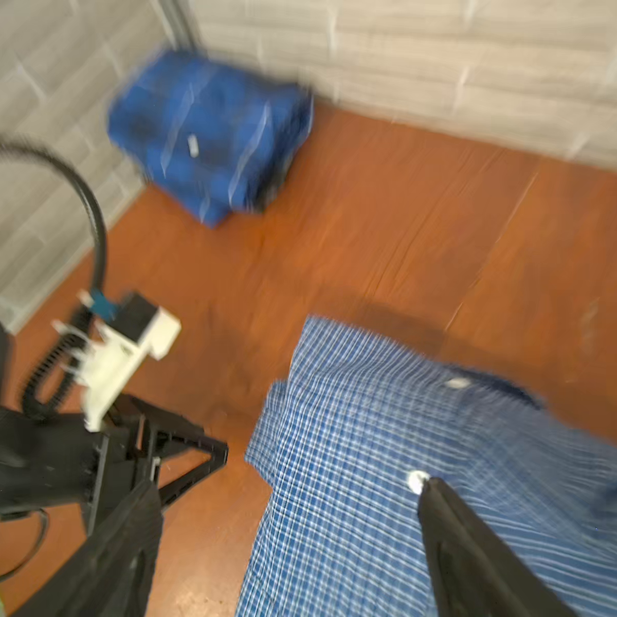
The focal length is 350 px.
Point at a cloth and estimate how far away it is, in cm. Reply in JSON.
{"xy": [212, 127], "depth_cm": 46.0}
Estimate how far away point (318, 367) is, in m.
0.285
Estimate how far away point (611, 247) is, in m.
0.325
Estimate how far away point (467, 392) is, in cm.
23.9
